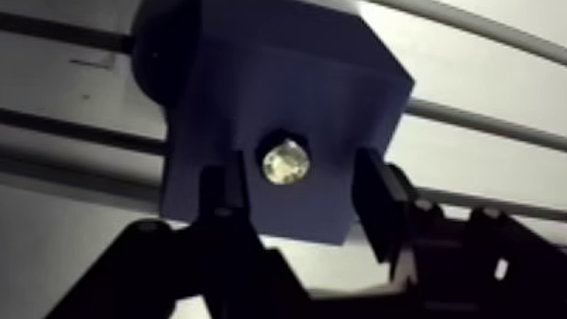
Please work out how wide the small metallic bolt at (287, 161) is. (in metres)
0.016 m.

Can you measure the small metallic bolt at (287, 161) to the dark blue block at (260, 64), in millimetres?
35 mm.

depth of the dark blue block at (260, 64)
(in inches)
6.7 in.

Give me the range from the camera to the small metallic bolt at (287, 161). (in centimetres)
18.1 cm.

